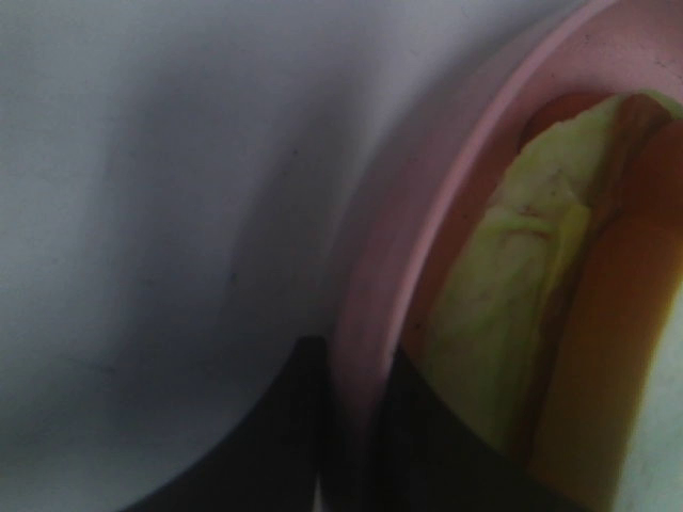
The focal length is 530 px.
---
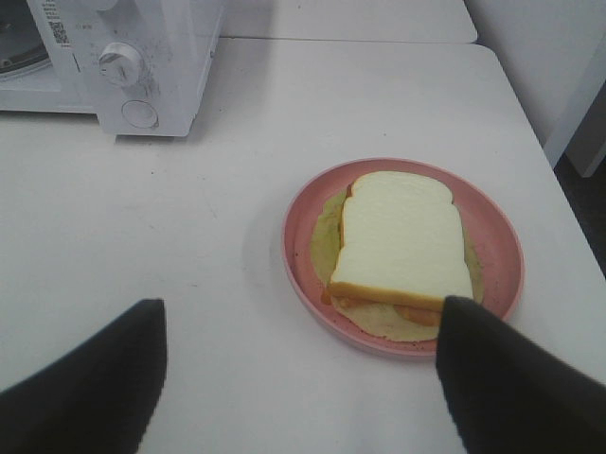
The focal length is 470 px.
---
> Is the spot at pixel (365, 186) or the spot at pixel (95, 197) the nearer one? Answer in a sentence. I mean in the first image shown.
Of the two, the spot at pixel (365, 186) and the spot at pixel (95, 197), the one nearest the camera is the spot at pixel (95, 197).
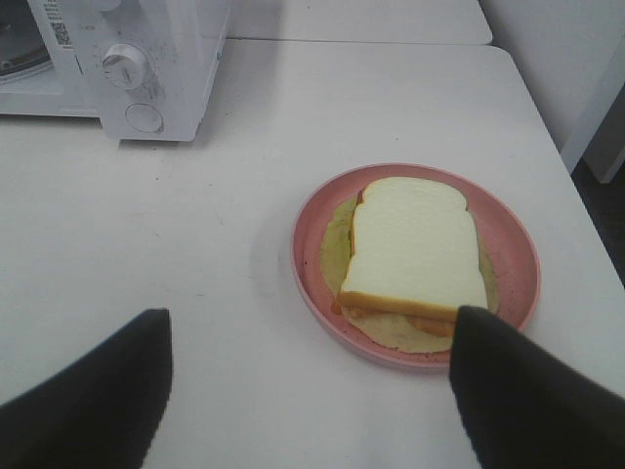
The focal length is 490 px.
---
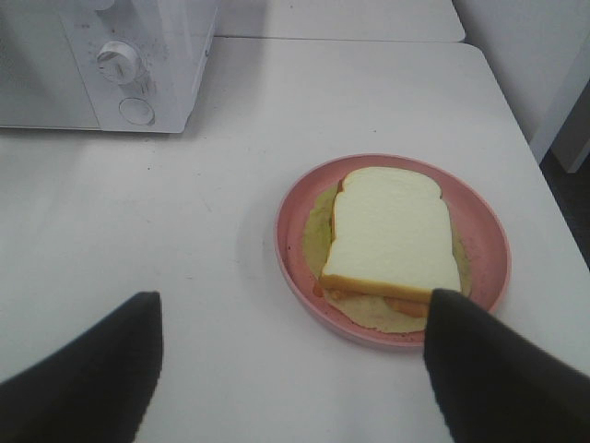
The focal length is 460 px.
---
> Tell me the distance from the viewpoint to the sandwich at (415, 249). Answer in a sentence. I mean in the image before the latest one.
The camera is separated from the sandwich at (415, 249) by 37.9 cm.
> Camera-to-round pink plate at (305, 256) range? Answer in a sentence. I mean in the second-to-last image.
The round pink plate at (305, 256) appears at a camera distance of 41.7 cm.
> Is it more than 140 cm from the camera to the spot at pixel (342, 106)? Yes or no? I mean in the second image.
No.
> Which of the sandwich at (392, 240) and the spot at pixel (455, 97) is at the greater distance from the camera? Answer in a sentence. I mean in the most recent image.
In terms of distance to the camera, between the sandwich at (392, 240) and the spot at pixel (455, 97) the larger belongs to the spot at pixel (455, 97).
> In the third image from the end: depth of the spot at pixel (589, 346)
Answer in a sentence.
The spot at pixel (589, 346) is at a depth of 37.6 cm.
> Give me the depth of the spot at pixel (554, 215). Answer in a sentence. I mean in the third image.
The camera sees the spot at pixel (554, 215) at a depth of 47.7 cm.
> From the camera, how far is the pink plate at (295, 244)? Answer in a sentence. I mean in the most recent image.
The pink plate at (295, 244) sits 41.6 cm from the camera.
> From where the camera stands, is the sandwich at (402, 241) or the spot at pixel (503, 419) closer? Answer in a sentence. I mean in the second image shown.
Measured from the camera, the closer of the sandwich at (402, 241) and the spot at pixel (503, 419) is the spot at pixel (503, 419).
